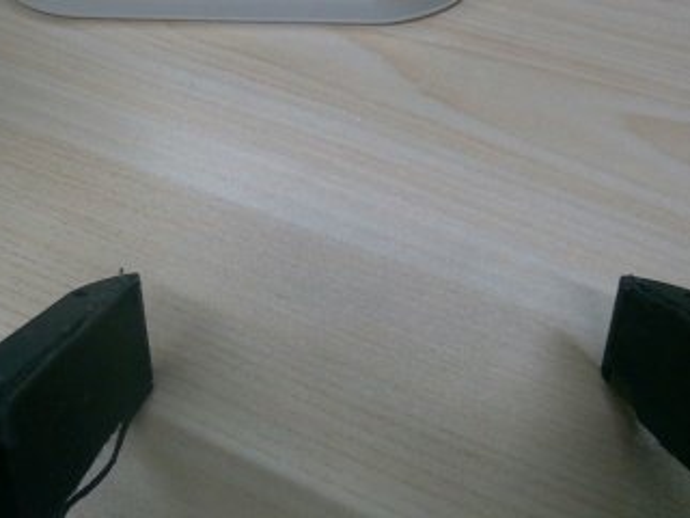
1. Which sits closer to the camera, the spot at pixel (305, 372) or the spot at pixel (639, 162), in this frame? Answer in a sentence.
Of the spot at pixel (305, 372) and the spot at pixel (639, 162), the camera is closer to the spot at pixel (305, 372).
2. What's the camera's distance to the spot at pixel (503, 74)? Answer in a sentence.
The spot at pixel (503, 74) appears at a camera distance of 13.9 cm.
3. Which is nearer in depth, the spot at pixel (669, 339) or the spot at pixel (85, 119)? Answer in a sentence.
In the depth comparison of the spot at pixel (669, 339) and the spot at pixel (85, 119), the closer one is the spot at pixel (669, 339).
4. What's the extra depth of the spot at pixel (91, 229) beyond the spot at pixel (134, 471)? Answer in a sentence.
From the camera, the spot at pixel (91, 229) is more distant than the spot at pixel (134, 471) by 2.4 cm.
5. Calculate the distance from the spot at pixel (134, 471) to the spot at pixel (669, 339). Answer in a sentence.
The segment joining the spot at pixel (134, 471) and the spot at pixel (669, 339) has a length of 9.6 cm.
